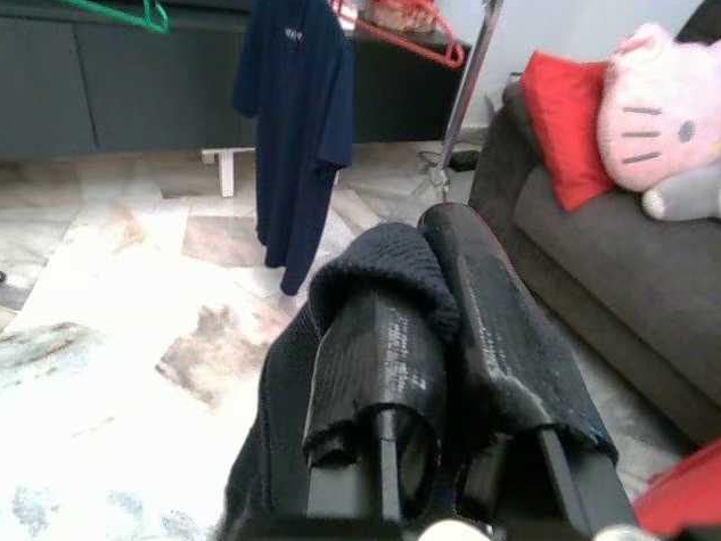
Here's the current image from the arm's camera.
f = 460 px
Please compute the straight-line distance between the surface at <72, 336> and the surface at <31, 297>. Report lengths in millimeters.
About 168 millimeters
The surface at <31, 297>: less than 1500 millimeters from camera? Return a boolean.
True
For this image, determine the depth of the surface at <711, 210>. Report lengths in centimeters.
About 93.7 centimeters
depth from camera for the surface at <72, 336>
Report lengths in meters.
About 1.003 meters
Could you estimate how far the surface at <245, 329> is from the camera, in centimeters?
About 110.5 centimeters
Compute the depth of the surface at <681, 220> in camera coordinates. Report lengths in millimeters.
About 954 millimeters
